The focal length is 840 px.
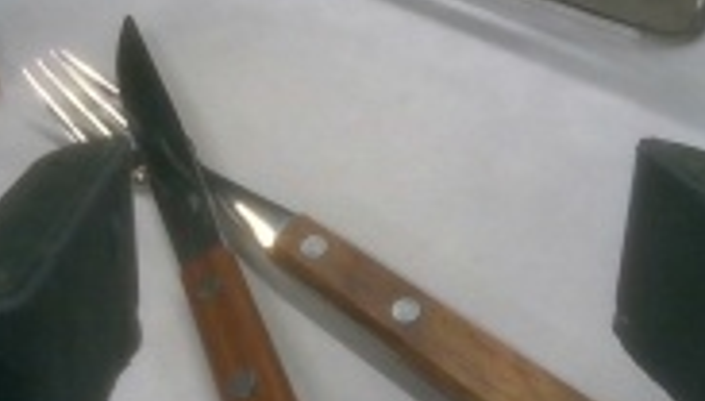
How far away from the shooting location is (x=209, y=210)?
0.674ft

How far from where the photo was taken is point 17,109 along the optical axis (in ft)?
0.850

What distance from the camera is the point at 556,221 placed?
7.93 inches

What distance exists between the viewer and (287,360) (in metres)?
0.188

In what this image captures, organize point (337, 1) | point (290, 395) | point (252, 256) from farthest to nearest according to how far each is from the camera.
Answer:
point (337, 1), point (252, 256), point (290, 395)

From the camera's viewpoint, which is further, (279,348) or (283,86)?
(283,86)

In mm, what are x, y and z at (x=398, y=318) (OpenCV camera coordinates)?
(9, 24, 176)

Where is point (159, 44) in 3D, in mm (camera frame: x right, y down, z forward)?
(-64, -51, 270)

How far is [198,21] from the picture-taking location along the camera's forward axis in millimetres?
275

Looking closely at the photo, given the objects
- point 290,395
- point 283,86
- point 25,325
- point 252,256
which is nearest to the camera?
point 25,325

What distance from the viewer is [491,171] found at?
0.214 metres

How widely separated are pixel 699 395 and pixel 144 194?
6.49 inches

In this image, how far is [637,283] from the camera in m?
0.102

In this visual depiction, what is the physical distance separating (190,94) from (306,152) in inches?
1.84

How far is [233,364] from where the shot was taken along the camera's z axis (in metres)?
0.175

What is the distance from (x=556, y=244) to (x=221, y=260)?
77 mm

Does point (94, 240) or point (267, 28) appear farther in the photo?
point (267, 28)

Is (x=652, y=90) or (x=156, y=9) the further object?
(x=156, y=9)

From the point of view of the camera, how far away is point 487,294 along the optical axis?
0.628ft

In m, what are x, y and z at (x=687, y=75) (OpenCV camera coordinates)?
(0.088, -0.034, 0.225)

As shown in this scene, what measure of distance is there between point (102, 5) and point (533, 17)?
150 mm

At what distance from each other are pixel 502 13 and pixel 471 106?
0.133 ft

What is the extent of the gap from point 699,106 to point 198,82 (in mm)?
141
